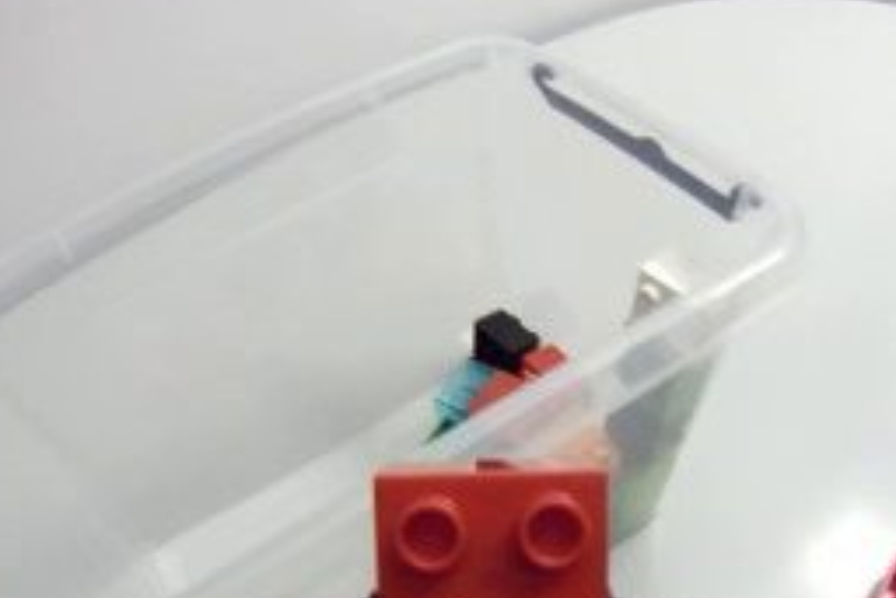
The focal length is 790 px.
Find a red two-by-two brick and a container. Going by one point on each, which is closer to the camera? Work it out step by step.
Red two-by-two brick: at (495, 578), depth ≈ 10.4 cm
Container: at (281, 365), depth ≈ 36.2 cm
Depths: 10.4 < 36.2
Closer: red two-by-two brick
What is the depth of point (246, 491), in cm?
39.4
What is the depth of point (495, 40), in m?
0.324
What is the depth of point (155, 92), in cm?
50.6
